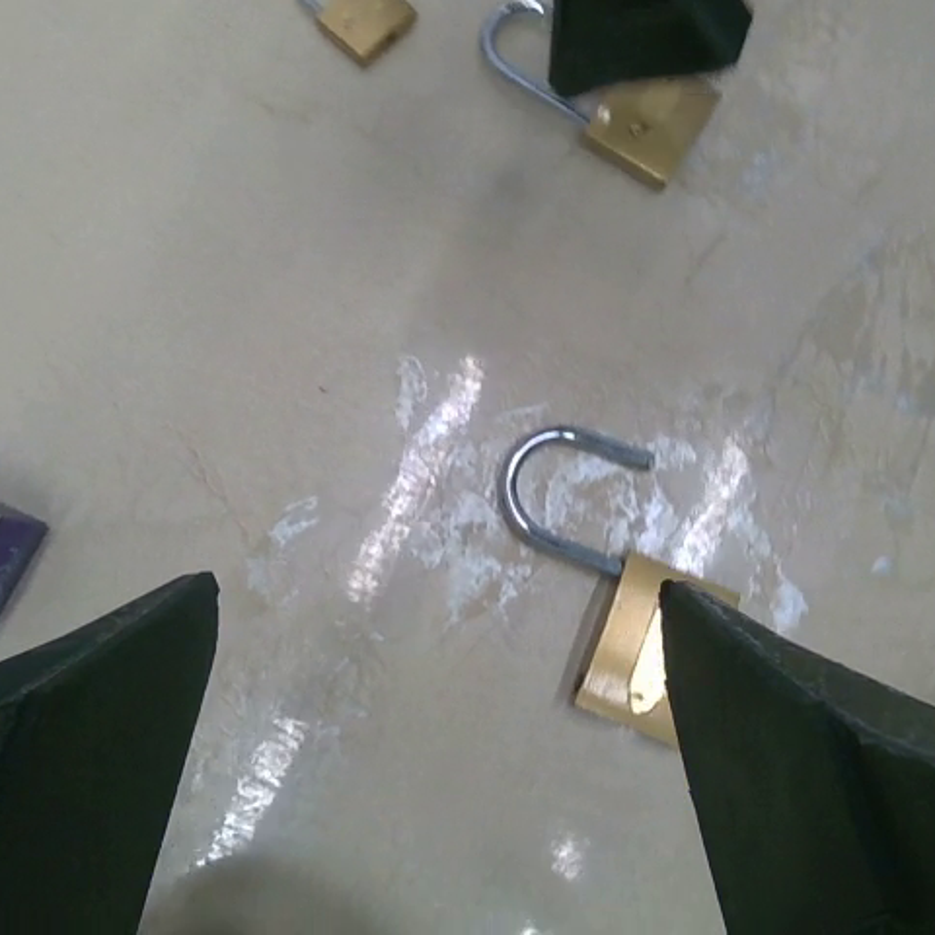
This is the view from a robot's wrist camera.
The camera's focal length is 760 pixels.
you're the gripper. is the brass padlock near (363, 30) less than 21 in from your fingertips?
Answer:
yes
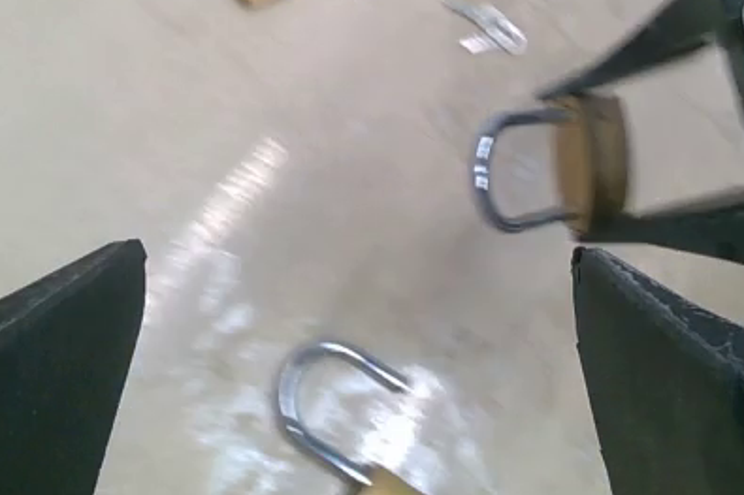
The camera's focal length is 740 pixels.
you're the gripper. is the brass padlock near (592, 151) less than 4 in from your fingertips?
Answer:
no
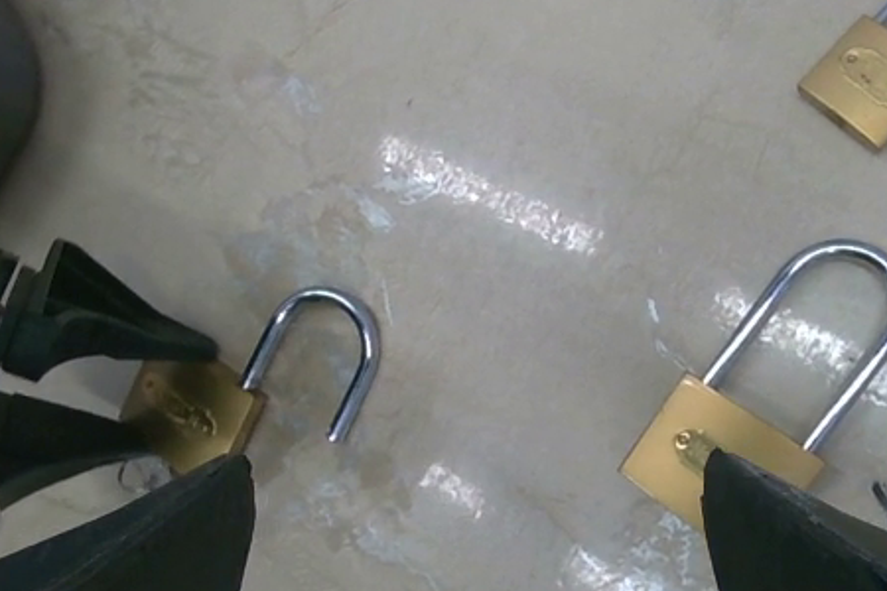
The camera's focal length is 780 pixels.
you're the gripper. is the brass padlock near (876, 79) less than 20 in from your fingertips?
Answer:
yes
